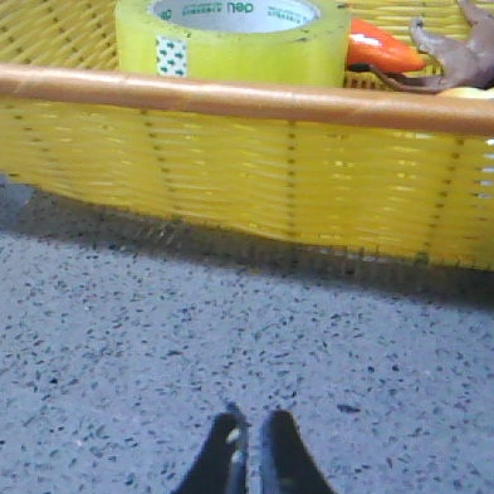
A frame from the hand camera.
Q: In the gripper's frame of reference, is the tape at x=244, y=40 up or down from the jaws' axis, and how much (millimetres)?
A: 77 millimetres up
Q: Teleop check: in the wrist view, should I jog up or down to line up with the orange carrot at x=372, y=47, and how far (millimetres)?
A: 76 millimetres up
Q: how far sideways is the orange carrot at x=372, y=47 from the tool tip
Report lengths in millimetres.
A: 72 millimetres right
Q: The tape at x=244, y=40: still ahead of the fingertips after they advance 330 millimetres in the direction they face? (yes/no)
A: no
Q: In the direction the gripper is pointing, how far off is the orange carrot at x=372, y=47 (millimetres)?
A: 264 millimetres
